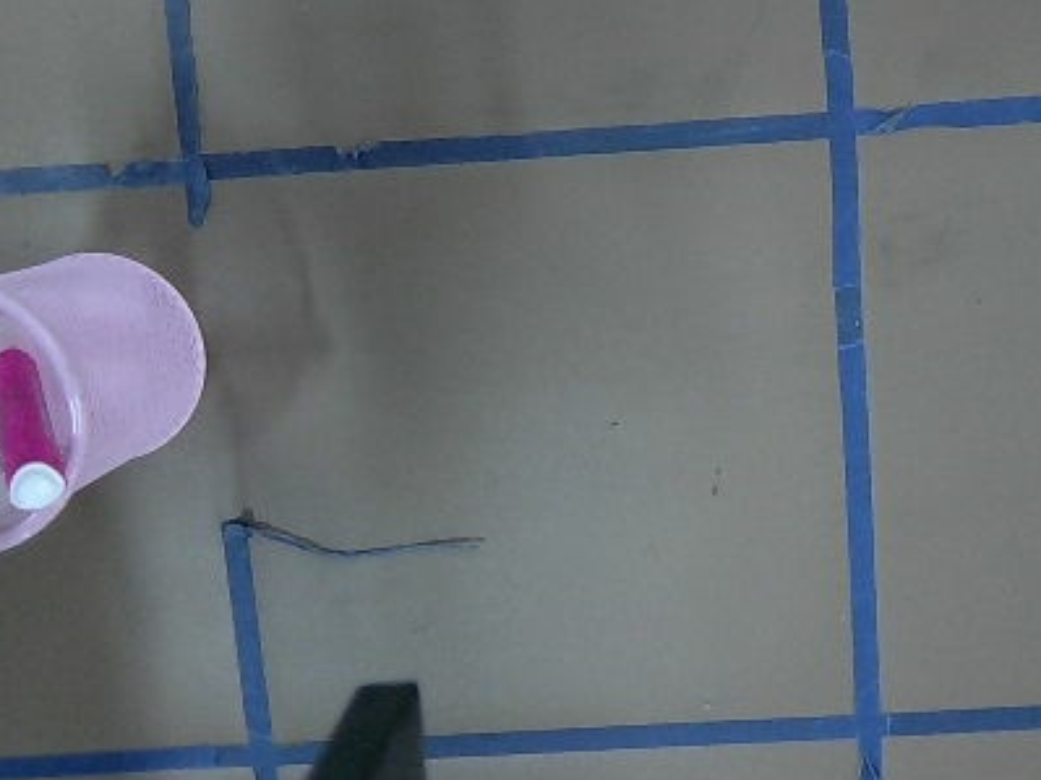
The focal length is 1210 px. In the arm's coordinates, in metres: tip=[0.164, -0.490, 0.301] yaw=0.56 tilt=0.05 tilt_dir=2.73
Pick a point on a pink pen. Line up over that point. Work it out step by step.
Pink pen: pixel (30, 455)
Spot straight below the gripper: (751, 361)
Offset right in the picture ≈ -0.219 m
Offset up in the picture ≈ -0.009 m
Picture right, in the arm's axes = (cos(yaw), sin(yaw)) = (cos(0.56), sin(0.56)) = (0.847, 0.531)
Picture up, in the arm's axes = (-sin(yaw), cos(yaw)) = (-0.531, 0.847)
Move = offset right × picture right + offset up × picture up = -0.219 × (0.847, 0.531) + (-0.009) × (-0.531, 0.847) = (-0.181, -0.124) m
Target = tip + move = (0.164, -0.490) + (-0.181, -0.124) = (-0.017, -0.614) m
Distance to move = √((-0.181)² + (-0.124)²) = 0.219 m
Lined up already (within 0.02 m)? 0.219 ≥ 0.02, so no
